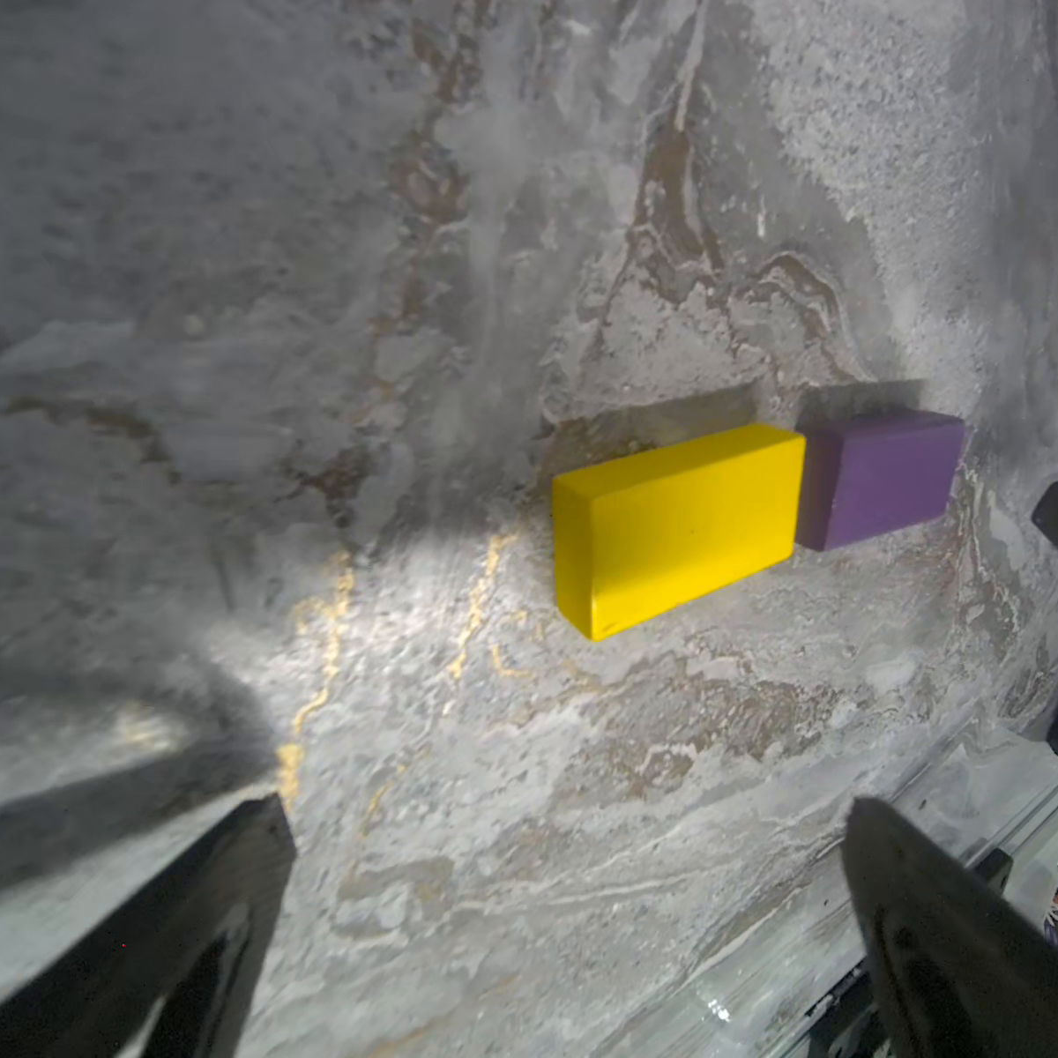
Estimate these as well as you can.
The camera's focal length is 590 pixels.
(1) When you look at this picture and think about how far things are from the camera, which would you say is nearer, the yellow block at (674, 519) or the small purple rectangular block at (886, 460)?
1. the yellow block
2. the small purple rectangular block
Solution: 1. the yellow block
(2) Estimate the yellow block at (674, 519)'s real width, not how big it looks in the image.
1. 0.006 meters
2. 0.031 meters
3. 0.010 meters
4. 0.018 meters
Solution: 2. 0.031 meters
